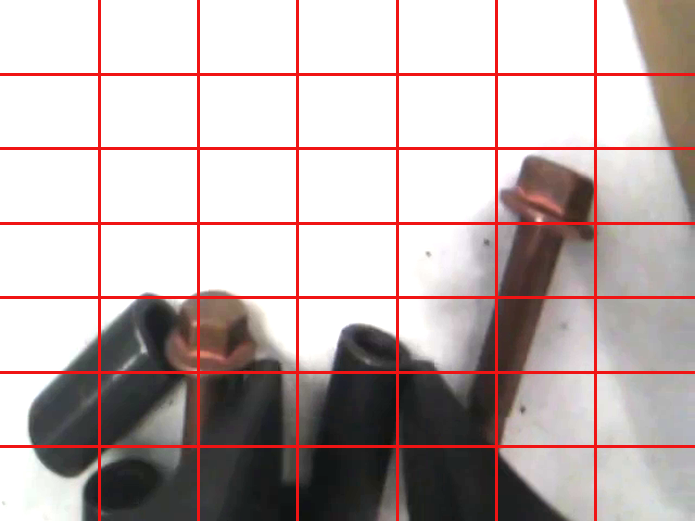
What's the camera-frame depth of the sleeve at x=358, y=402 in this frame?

approximately 107 millimeters

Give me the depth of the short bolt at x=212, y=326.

approximately 106 millimeters

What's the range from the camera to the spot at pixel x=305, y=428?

approximately 130 millimeters

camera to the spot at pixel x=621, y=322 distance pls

approximately 121 millimeters

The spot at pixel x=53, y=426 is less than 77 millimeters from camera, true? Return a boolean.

false

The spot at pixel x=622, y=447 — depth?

approximately 124 millimeters

